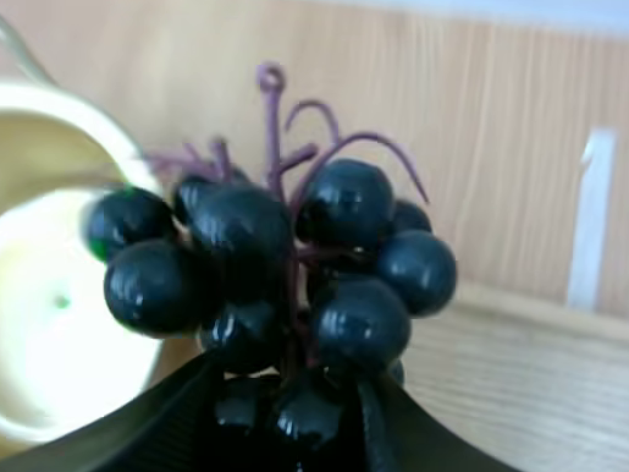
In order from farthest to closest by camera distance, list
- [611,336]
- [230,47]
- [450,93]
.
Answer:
[230,47]
[450,93]
[611,336]

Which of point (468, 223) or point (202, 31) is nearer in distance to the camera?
point (468, 223)

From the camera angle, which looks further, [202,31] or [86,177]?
[202,31]

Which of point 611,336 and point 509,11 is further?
point 509,11

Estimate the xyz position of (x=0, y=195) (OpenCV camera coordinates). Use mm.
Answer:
(-156, -20, 243)

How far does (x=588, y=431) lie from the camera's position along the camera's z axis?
0.183 m

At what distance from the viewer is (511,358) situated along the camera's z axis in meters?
0.195

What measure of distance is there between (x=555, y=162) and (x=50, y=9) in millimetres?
305

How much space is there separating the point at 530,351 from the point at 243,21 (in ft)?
0.757

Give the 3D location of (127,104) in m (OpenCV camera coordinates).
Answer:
(-0.104, -0.073, 0.271)

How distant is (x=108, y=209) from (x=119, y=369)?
0.147 m

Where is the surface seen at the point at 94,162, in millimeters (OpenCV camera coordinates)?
(-103, -35, 228)

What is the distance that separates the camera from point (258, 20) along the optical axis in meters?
0.273

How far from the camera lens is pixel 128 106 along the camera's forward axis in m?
0.271

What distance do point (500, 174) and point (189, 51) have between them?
0.604 ft

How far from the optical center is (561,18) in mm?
238

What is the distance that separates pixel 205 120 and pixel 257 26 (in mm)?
63

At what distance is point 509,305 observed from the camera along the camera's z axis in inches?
7.37

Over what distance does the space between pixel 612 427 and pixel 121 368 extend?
0.219 m

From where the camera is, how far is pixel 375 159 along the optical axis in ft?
0.787

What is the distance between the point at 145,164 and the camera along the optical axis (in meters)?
0.178

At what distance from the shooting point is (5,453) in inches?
8.75

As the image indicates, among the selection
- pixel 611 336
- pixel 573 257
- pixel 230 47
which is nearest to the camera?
pixel 611 336
